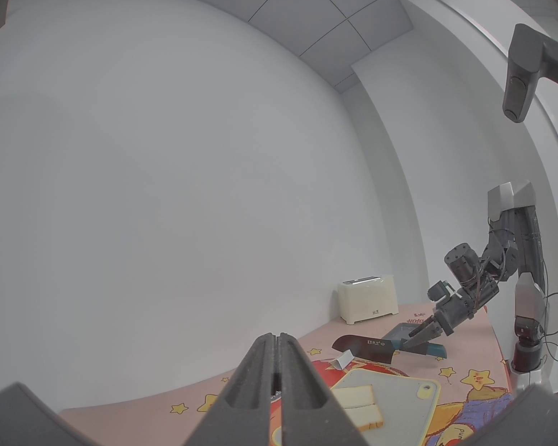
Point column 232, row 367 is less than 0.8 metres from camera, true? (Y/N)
Y
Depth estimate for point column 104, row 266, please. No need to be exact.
30 centimetres
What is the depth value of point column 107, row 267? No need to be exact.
31 centimetres
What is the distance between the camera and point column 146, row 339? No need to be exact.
32 centimetres
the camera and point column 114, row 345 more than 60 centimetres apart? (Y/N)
N
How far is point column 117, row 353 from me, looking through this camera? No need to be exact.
26 centimetres
